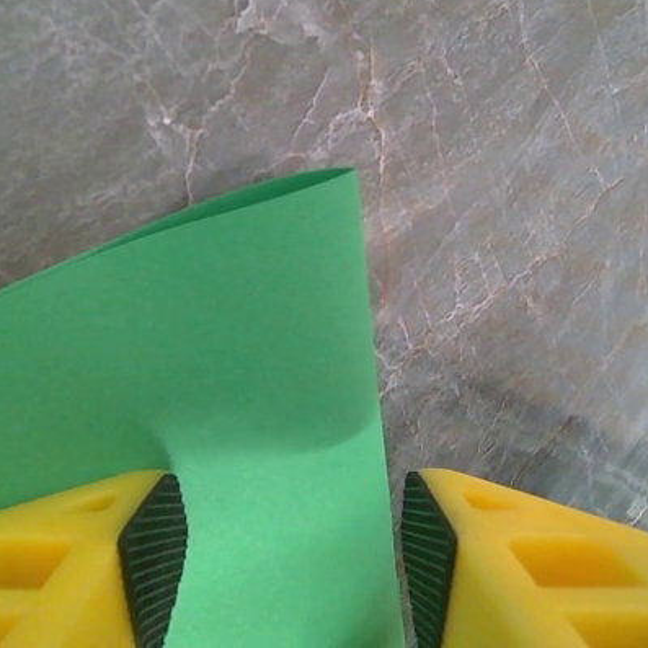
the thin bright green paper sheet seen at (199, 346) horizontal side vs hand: left
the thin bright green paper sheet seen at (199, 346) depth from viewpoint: 8.8 centimetres
